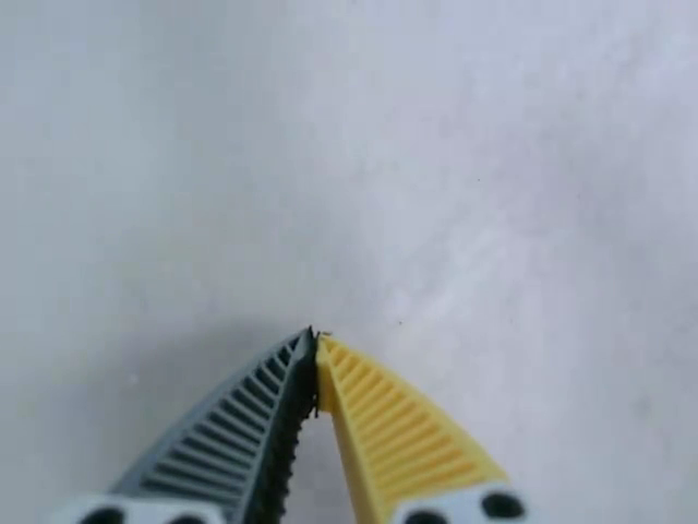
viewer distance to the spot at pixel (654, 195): 13.8 centimetres
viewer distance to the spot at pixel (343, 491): 13.0 centimetres
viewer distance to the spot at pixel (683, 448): 13.0 centimetres
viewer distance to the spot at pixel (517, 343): 13.4 centimetres
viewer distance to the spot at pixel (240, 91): 14.5 centimetres
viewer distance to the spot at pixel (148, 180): 14.2 centimetres
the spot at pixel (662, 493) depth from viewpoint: 12.9 centimetres
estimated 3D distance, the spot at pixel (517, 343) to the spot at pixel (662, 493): 5.4 centimetres
